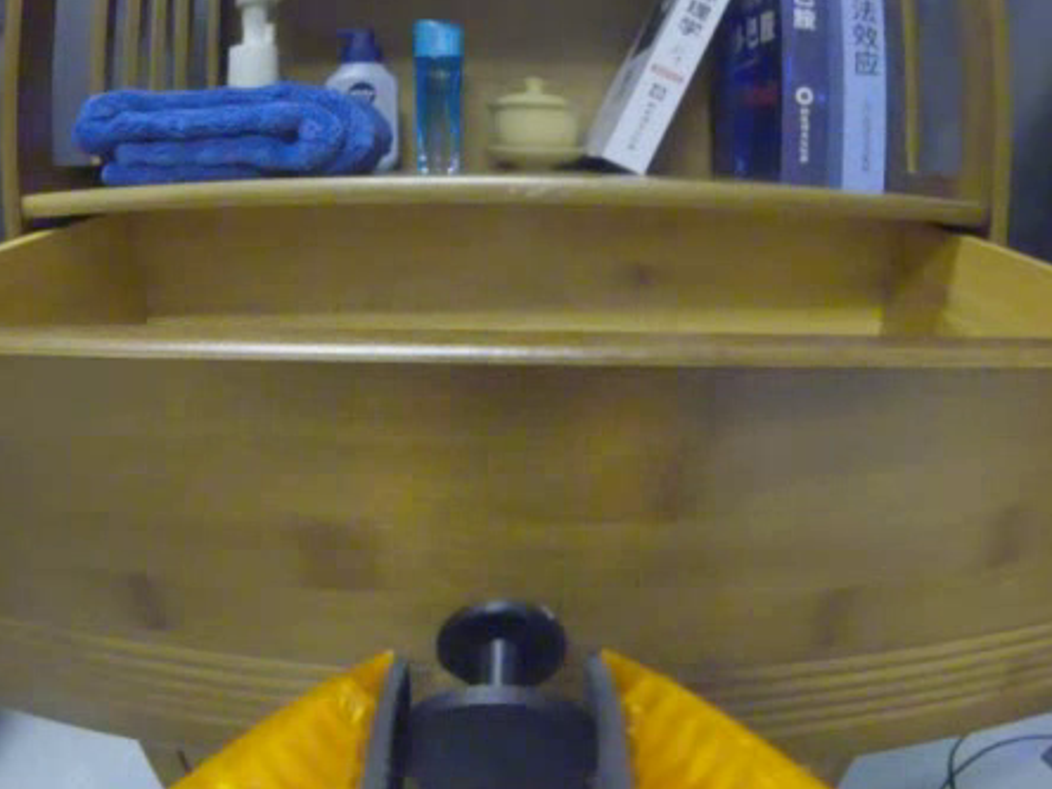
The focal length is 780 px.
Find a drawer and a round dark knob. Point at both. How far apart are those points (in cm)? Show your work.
Drawer: at (136, 467), depth ≈ 14.7 cm
Round dark knob: at (503, 640), depth ≈ 14.8 cm
Difference in the image plane ≈ 8.5 cm
Depth difference = 14.8 - 14.7 = 0.1 cm
Total distance = sqrt(difference in the image plane^2 + depth difference^2) = sqrt(8.5^2 + 0.1^2) = 8.5 cm
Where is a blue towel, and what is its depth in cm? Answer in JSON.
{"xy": [231, 131], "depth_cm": 39.6}
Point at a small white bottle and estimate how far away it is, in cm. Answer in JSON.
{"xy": [356, 36], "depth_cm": 59.2}
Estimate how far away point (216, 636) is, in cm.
15.9
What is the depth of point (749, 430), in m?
0.144
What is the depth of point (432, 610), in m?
0.156
